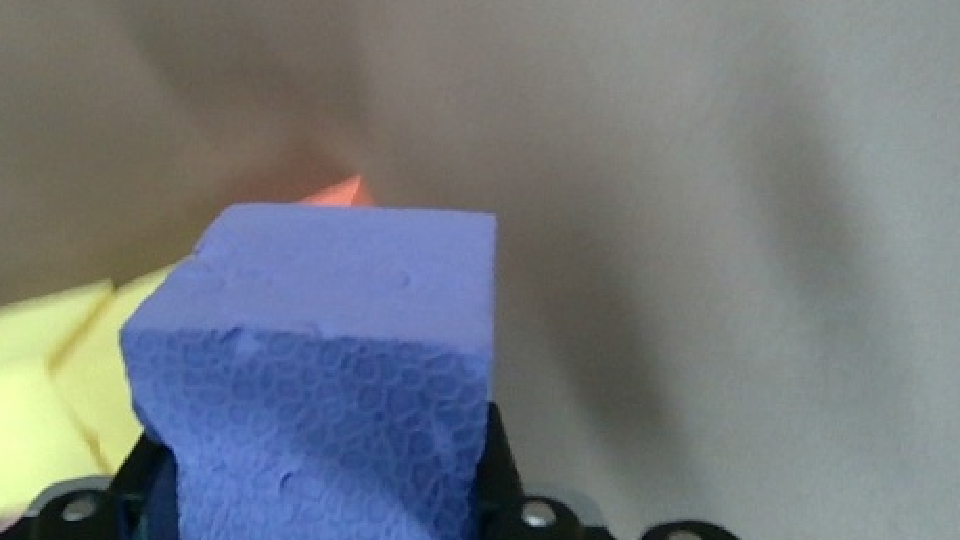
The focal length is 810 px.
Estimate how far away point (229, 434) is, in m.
0.129
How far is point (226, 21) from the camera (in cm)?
29.8
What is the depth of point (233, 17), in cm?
29.8
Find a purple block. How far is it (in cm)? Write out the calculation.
Location: (306, 361)
Endpoints: (142, 419), (483, 431)
Apparent size = √((483 − 142)² + (431 − 419)²) = 341 px
Actual size ≈ 5.5 cm
Distance = focal length × actual size / apparent size = 810 × 5.5 / 341 = 13.1 cm
